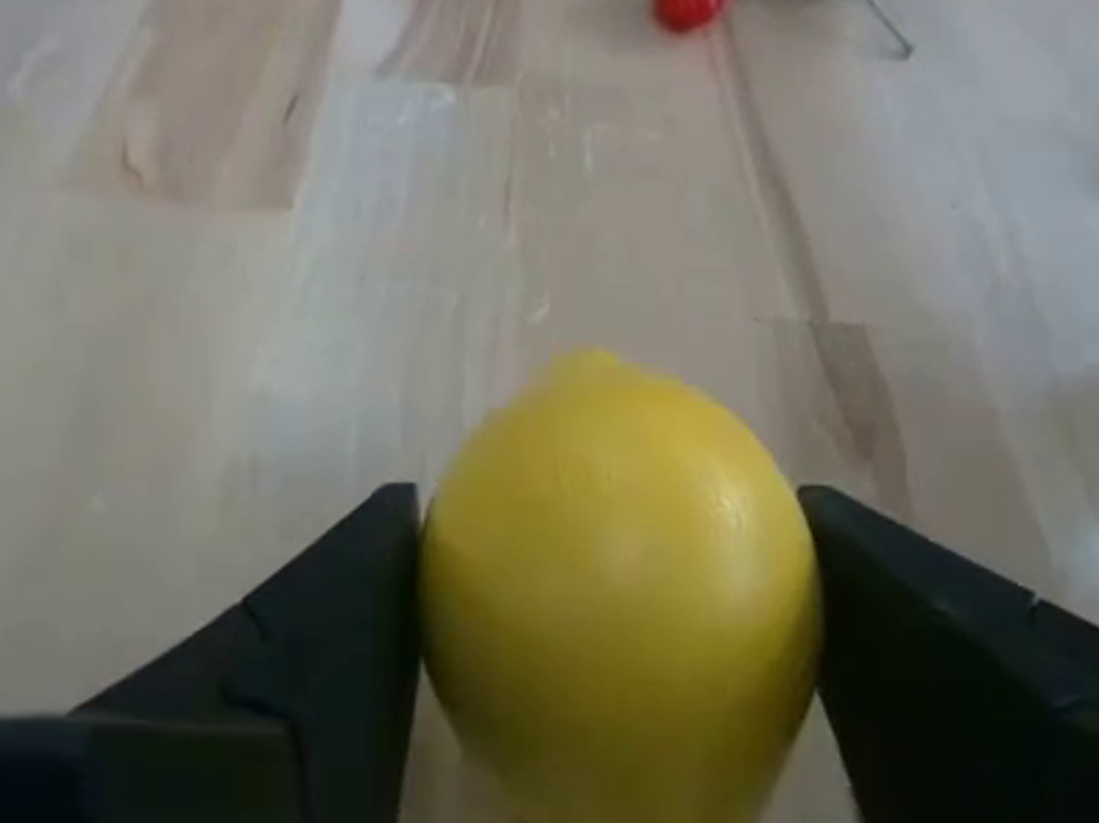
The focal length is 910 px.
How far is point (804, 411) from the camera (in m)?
0.159
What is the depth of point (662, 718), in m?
0.083
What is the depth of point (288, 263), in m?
0.165
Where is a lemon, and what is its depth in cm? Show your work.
Pixel: (620, 601)
Edge pixels: (528, 816), (709, 399)
Span in pixels = sqrt((709 - 528)**2 + (816 - 399)**2) = 455 px
Physical span ~ 4.6 cm
Distance from the camera = focal length * physical span / span in pixels = 910 * 4.6 / 455 = 9.2 cm
